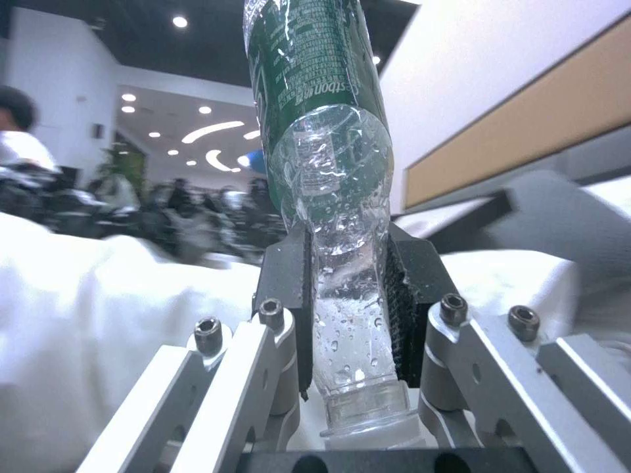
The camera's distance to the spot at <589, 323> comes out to 52 centimetres.
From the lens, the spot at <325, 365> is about 10 centimetres away.
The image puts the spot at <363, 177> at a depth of 11 centimetres.
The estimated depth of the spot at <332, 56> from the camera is 11 centimetres.
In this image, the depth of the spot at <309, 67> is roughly 11 centimetres.
